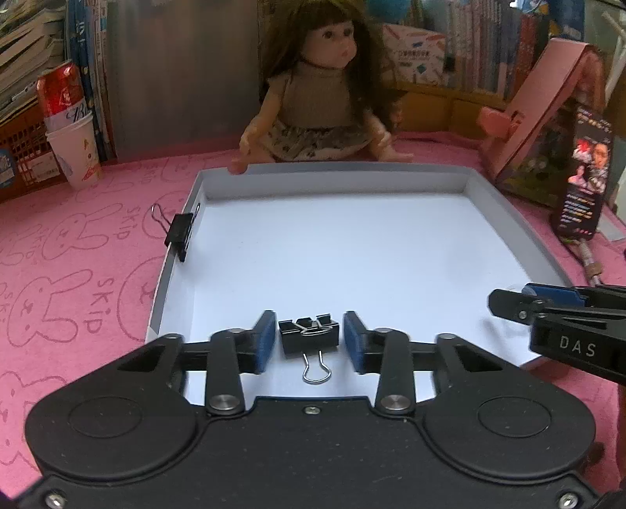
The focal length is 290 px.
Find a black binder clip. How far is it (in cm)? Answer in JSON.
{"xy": [309, 337], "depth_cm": 15.8}
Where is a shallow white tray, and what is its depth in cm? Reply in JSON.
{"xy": [506, 206], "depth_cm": 24.8}
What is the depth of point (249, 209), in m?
0.27
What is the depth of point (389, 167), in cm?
29.2
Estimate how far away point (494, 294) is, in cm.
16.6
